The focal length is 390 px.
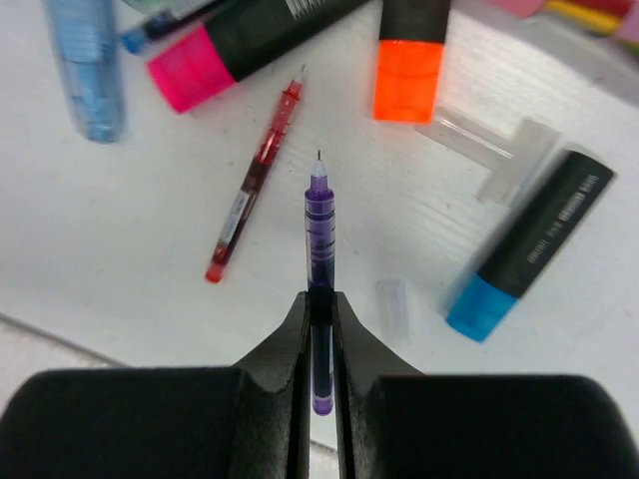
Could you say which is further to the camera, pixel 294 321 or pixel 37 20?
pixel 37 20

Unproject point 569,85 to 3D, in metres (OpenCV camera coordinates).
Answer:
(0.107, -0.071, 0.172)

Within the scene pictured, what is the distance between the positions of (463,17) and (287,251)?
138 mm

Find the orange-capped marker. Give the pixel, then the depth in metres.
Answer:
[407,60], 0.160 metres

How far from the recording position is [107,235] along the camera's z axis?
0.221 metres

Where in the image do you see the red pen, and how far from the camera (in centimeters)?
(254, 180), 19.4 centimeters

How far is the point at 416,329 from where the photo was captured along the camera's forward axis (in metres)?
0.230

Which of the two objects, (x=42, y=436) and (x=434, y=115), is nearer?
(x=42, y=436)

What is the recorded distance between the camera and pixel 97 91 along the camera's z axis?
0.584 feet

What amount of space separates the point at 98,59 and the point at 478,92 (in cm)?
17.1

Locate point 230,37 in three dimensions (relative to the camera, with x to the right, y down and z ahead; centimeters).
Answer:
(-4.0, -8.6, 16.1)

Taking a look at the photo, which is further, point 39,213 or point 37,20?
point 39,213

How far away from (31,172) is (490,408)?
0.253 metres

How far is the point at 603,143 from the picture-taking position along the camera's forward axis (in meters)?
0.181

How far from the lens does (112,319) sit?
0.803ft

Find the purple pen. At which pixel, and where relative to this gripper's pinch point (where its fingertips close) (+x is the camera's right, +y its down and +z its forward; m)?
(319, 216), offset (-0.001, -0.027, -0.030)

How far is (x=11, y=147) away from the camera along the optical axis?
0.204 meters

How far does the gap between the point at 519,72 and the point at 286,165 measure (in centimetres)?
11.5

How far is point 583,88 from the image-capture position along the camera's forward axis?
0.172 meters

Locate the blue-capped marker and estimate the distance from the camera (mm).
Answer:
(529,249), 189 mm

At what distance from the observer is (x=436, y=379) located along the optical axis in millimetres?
34
